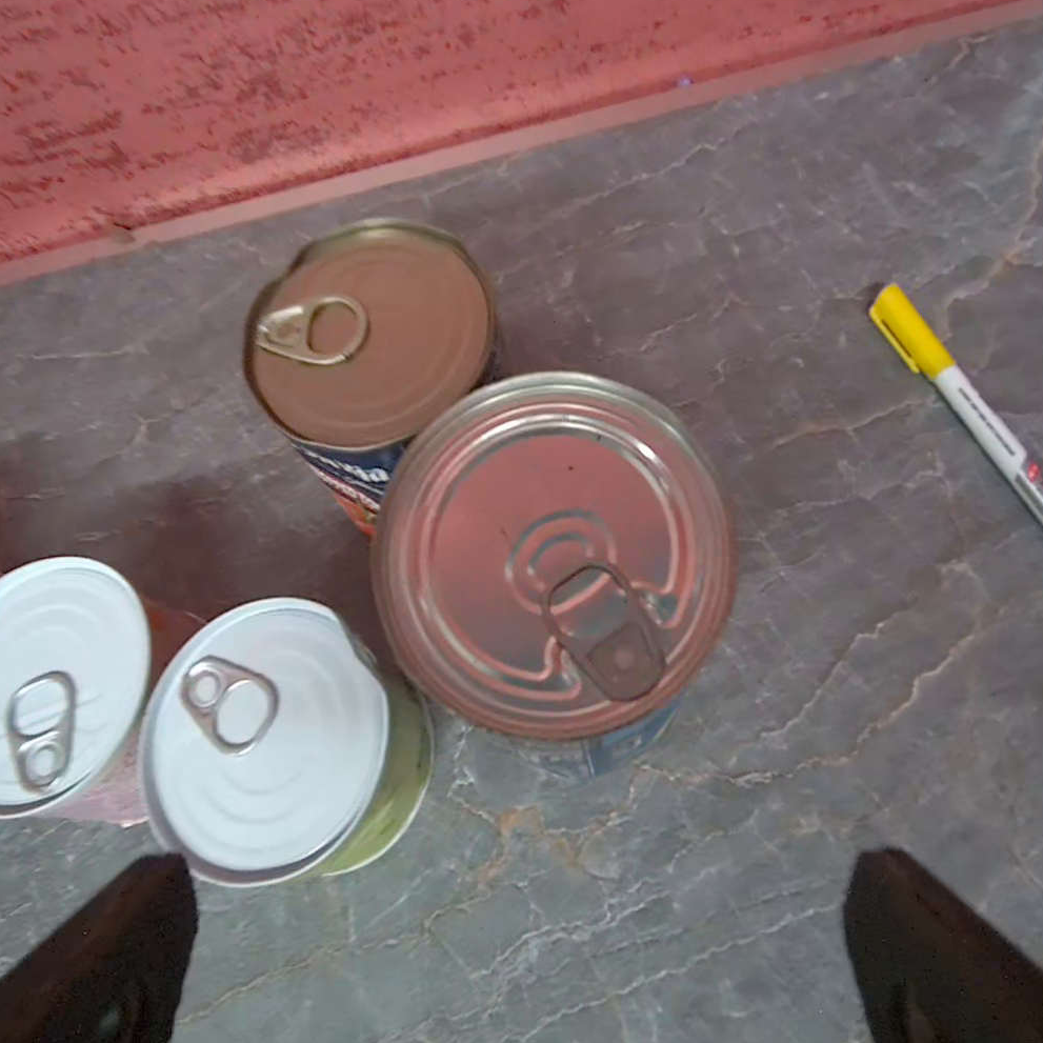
The can at pixel x=558, y=539 is roughly 8.5cm across.
